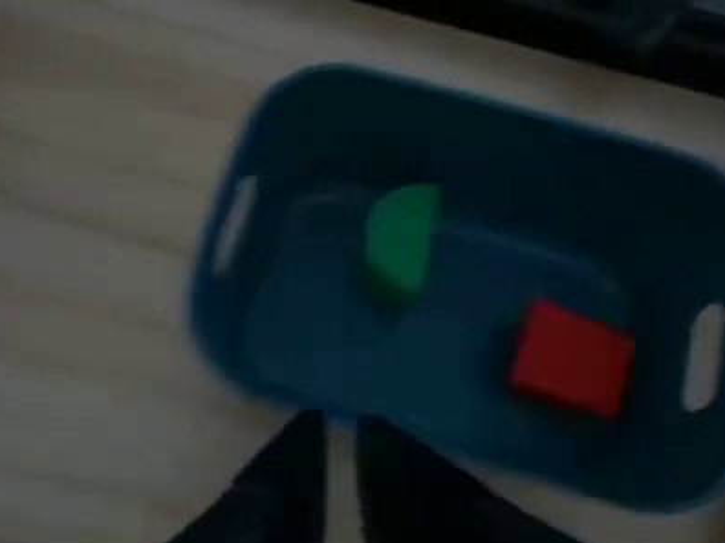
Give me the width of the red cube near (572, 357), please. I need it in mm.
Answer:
It measures about 39 millimetres.
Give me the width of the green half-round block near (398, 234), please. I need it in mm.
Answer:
It measures about 22 millimetres.
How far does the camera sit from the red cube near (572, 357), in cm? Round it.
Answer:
The depth is 20 centimetres.
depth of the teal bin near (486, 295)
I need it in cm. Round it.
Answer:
22 centimetres, roughly.
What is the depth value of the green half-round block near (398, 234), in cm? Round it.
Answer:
I'd estimate 20 centimetres.
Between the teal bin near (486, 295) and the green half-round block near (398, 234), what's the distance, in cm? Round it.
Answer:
Roughly 5 centimetres.
